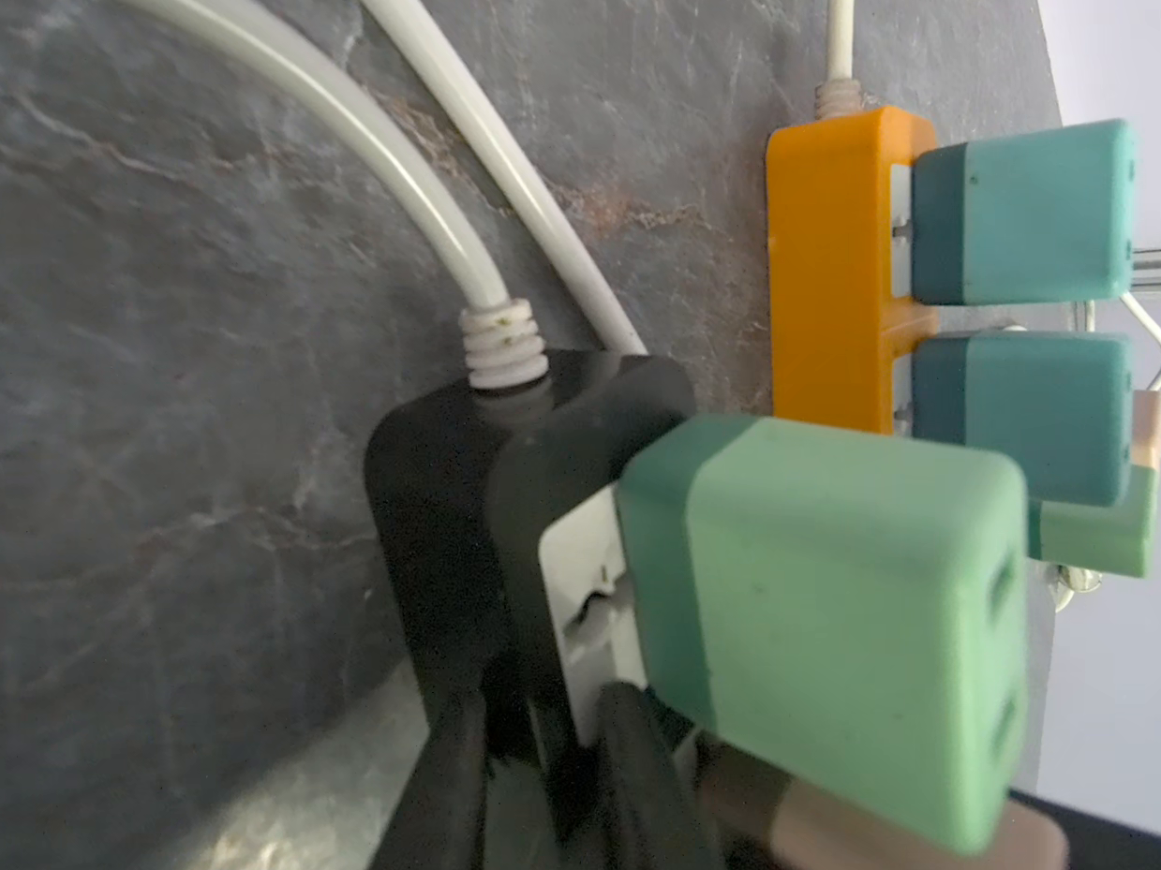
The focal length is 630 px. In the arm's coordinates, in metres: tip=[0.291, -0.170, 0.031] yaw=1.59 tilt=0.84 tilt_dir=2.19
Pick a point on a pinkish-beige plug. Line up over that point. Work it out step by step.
Pinkish-beige plug: at (910, 866)
Spot straight below the gripper: (521, 732)
Error right in the picture ≈ 0.032 m
Error up in the picture ≈ -0.012 m
Picture right, in the arm's axes = (cos(yaw), sin(yaw)) = (cos(1.59), sin(1.59)) = (-0.019, 1.000)
Picture up, in the arm's axes = (-sin(yaw), cos(yaw)) = (-1.000, -0.019)
Move = error right · picture right + error up · picture up = 0.032 · (-0.019, 1.000) + (-0.012) · (-1.000, -0.019) = (0.011, 0.032) m
Target = tip + move = (0.291, -0.170) + (0.011, 0.032) = (0.302, -0.138) m
Length of the move = √(0.011² + 0.032²) = 0.034 m
Already lined up (within 0.02 m)? 0.034 ≥ 0.02, so no
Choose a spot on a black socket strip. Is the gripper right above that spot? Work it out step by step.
Black socket strip: at (443, 476)
Spot straight below the gripper: (521, 732)
Error right in the picture ≈ -0.011 m
Error up in the picture ≈ 0.037 m
Picture right, in the arm's axes = (cos(yaw), sin(yaw)) = (cos(1.59), sin(1.59)) = (-0.019, 1.000)
Picture up, in the arm's axes = (-sin(yaw), cos(yaw)) = (-1.000, -0.019)
Move = error right · picture right + error up · picture up = -0.011 · (-0.019, 1.000) + 0.037 · (-1.000, -0.019) = (-0.037, -0.012) m
Target = tip + move = (0.291, -0.170) + (-0.037, -0.012) = (0.254, -0.182) m
Length of the move = √((-0.037)² + (-0.012)²) = 0.039 m
Lined up (within 0.02 m)? 0.039 ≥ 0.02, so no
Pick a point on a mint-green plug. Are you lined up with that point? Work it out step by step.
Mint-green plug: at (832, 623)
Spot straight below the gripper: (521, 732)
Error right in the picture ≈ 0.012 m
Error up in the picture ≈ 0.024 m
Picture right, in the arm's axes = (cos(yaw), sin(yaw)) = (cos(1.59), sin(1.59)) = (-0.019, 1.000)
Picture up, in the arm's axes = (-sin(yaw), cos(yaw)) = (-1.000, -0.019)
Move = error right · picture right + error up · picture up = 0.012 · (-0.019, 1.000) + 0.024 · (-1.000, -0.019) = (-0.024, 0.012) m
Target = tip + move = (0.291, -0.170) + (-0.024, 0.012) = (0.267, -0.158) m
Length of the move = √((-0.024)² + 0.012²) = 0.027 m
Lined up (within 0.02 m)? 0.027 ≥ 0.02, so no
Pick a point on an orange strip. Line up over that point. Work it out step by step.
Orange strip: at (832, 253)
Spot straight below the gripper: (521, 732)
Error right in the picture ≈ 0.119 m
Error up in the picture ≈ 0.077 m
Picture right, in the arm's axes = (cos(yaw), sin(yaw)) = (cos(1.59), sin(1.59)) = (-0.019, 1.000)
Picture up, in the arm's axes = (-sin(yaw), cos(yaw)) = (-1.000, -0.019)
Move = error right · picture right + error up · picture up = 0.119 · (-0.019, 1.000) + 0.077 · (-1.000, -0.019) = (-0.079, 0.118) m
Target = tip + move = (0.291, -0.170) + (-0.079, 0.118) = (0.212, -0.052) m
Length of the move = √((-0.079)² + 0.118²) = 0.142 m
Already lined up (within 0.02 m)? 0.142 ≥ 0.02, so no
